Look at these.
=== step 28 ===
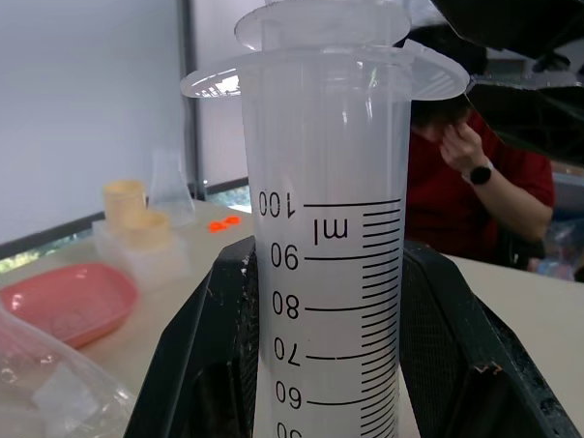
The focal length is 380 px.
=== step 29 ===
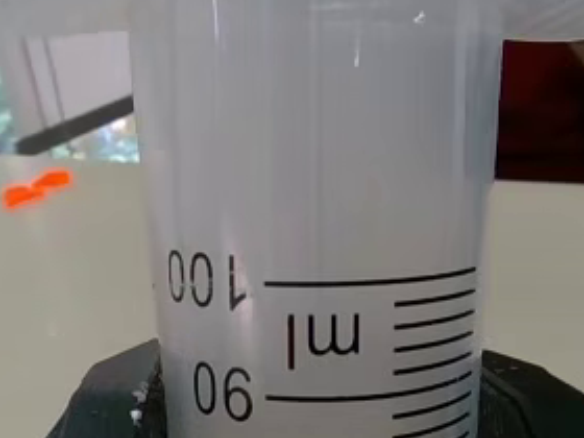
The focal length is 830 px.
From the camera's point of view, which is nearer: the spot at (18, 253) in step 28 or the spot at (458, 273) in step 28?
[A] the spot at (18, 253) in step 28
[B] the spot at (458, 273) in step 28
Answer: [B] the spot at (458, 273) in step 28
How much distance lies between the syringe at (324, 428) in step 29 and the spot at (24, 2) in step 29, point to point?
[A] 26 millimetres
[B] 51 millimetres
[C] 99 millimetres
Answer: [B] 51 millimetres
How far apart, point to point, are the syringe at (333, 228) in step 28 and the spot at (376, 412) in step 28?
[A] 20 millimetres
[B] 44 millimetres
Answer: [B] 44 millimetres
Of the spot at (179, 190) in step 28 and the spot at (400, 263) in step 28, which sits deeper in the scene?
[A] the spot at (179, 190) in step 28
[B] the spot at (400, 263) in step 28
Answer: [A] the spot at (179, 190) in step 28
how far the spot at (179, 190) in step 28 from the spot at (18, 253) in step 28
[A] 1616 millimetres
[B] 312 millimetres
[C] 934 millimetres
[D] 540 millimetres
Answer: [B] 312 millimetres
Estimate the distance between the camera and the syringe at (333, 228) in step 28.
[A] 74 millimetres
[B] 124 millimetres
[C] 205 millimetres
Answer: [A] 74 millimetres
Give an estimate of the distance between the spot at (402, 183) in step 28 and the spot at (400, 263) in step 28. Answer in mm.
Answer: 17 millimetres
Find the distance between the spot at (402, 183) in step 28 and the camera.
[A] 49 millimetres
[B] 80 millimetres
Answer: [B] 80 millimetres
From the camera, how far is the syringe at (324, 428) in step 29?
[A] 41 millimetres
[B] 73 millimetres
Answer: [B] 73 millimetres
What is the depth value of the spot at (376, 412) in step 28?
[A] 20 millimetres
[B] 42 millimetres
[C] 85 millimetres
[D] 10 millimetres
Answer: [C] 85 millimetres
